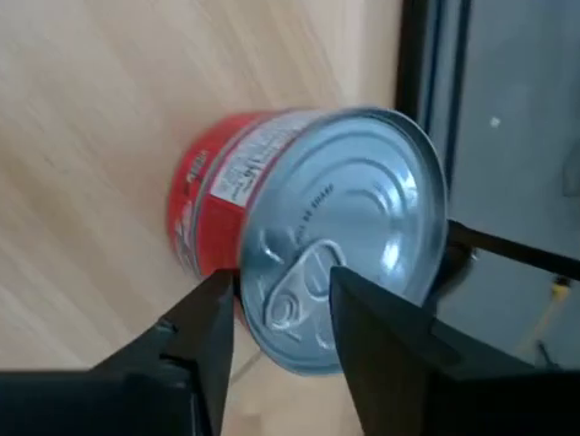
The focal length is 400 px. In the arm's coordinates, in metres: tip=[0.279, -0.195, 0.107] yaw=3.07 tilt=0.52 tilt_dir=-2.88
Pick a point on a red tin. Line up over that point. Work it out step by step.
Red tin: pixel (308, 252)
Going straight down, the gripper lands at: (262, 278)
Offset right in the picture ~ 0.016 m
Offset up in the picture ~ 0.006 m
Picture right, in the arm's axes = (cos(yaw), sin(yaw)) = (cos(3.07), sin(3.07)) = (-0.997, 0.072)
Picture up, in the arm's axes = (-sin(yaw), cos(yaw)) = (-0.072, -0.997)
Move = offset right * picture right + offset up * picture up = 0.016 * (-0.997, 0.072) + 0.006 * (-0.072, -0.997) = (-0.016, -0.005) m
Goal = tip + move = (0.279, -0.195) + (-0.016, -0.005) = (0.263, -0.200) m
Distance to move = sqrt((-0.016)**2 + (-0.005)**2) = 0.017 m
Already lined up (within 0.02 m)? 0.017 < 0.02, so yes
